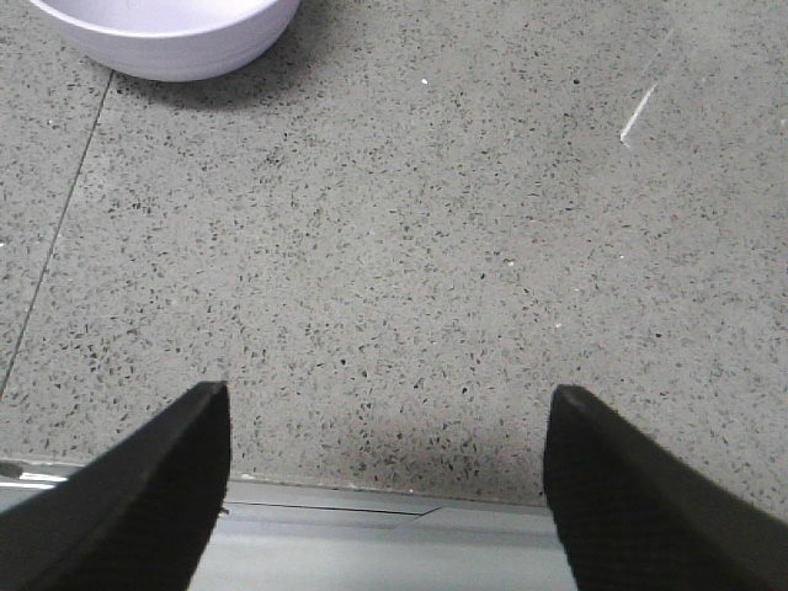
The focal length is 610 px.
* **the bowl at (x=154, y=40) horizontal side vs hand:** Left.
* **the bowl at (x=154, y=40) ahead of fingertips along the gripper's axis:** 0.163 metres.
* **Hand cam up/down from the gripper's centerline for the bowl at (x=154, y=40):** Up.
